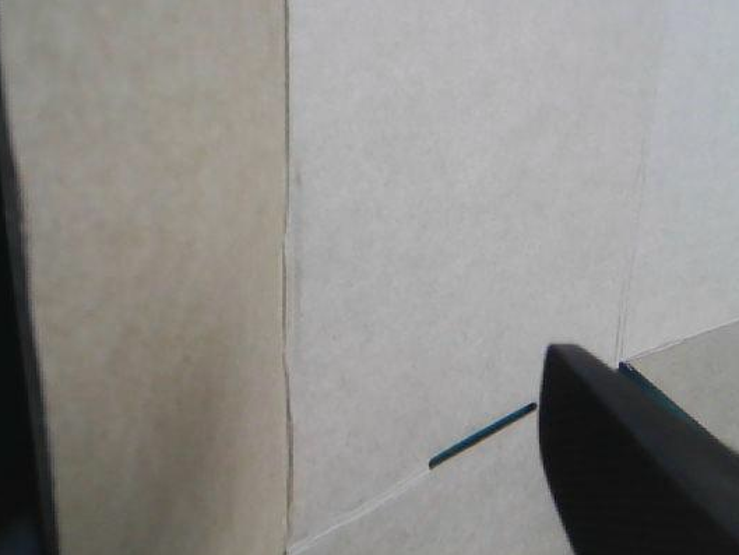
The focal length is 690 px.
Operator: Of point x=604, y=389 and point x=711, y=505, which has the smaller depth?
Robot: point x=711, y=505
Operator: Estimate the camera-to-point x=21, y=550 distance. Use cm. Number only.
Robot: 7.2
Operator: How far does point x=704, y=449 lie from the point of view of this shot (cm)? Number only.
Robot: 8.6
